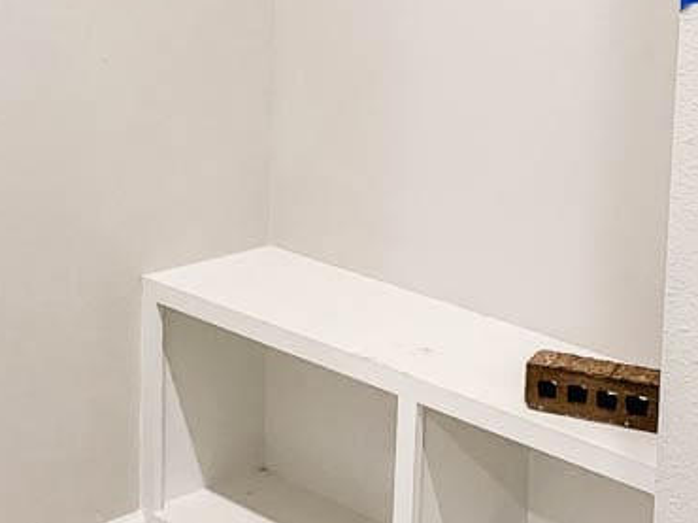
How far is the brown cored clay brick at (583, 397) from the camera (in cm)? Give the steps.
Edges: (524, 376), (659, 403)
Real size ~ 18.1 cm
Size in pixels = sqrt((659 - 524)**2 + (403 - 376)**2) = 138 px
Focal length ~ 1830 px
Distance from the camera = focal length * real size / size in pixels = 1830 * 18.1 / 138 = 240.0 cm
